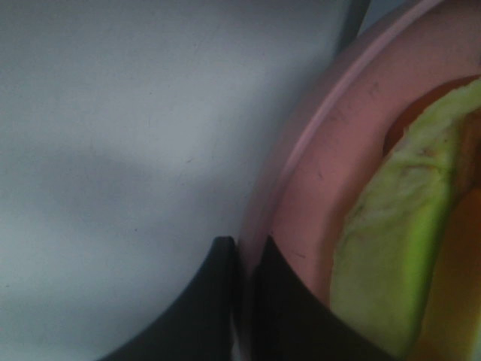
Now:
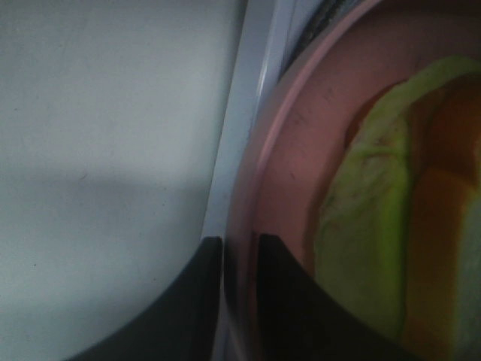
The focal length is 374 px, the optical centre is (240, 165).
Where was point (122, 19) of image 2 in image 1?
[248, 30]
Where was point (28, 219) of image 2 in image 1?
[139, 191]
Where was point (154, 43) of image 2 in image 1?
[269, 55]
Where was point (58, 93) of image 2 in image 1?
[184, 86]
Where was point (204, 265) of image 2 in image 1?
on the gripper
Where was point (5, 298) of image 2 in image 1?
[107, 256]
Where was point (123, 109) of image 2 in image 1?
[232, 108]
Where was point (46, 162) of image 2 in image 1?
[163, 144]
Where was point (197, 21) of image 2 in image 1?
[308, 41]
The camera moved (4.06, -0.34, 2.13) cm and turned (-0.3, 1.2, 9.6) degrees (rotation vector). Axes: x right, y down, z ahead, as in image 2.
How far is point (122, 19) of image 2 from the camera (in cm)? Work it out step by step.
In image 1: (248, 30)
Lens distortion: small
With the camera's turn undone = (248, 30) rotated by (0.3, -1.2, -9.6) degrees = (217, 29)
Disparity in x = 217 - 122 = 95 px
Pixels from centre = 217 - 240 = -23 px
Depth = (focal length × move right - pixels from centre × move ahead) / disparity = (374 × 4.06 - (-23) × 2.13) / 95 = (1518.44 - (-48.99)) / 95 = 1567.43 / 95 = 16.5 cm
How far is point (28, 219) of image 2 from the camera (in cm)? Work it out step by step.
In image 1: (139, 191)
Lens distortion: small
With the camera's turn undone = (139, 191) rotated by (0.3, -1.2, -9.6) degrees = (136, 206)
Disparity in x = 136 - 28 = 108 px
Pixels from centre = 136 - 240 = -104 px
Depth = (focal length × move right - pixels from centre × move ahead) / disparity = (374 × 4.06 - (-104) × 2.13) / 108 = (1518.44 - (-221.52)) / 108 = 1739.96 / 108 = 16.1 cm
